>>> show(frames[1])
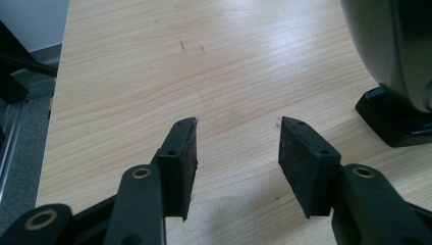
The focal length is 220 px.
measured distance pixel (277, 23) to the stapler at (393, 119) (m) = 0.173
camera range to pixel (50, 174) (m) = 0.178
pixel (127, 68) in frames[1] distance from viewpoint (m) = 0.251
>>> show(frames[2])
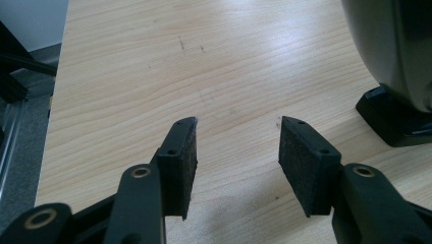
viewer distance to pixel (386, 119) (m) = 0.157
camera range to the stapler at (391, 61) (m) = 0.094
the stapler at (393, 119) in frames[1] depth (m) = 0.156
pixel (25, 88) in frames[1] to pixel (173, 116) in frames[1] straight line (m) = 1.397
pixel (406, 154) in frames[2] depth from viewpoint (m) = 0.155
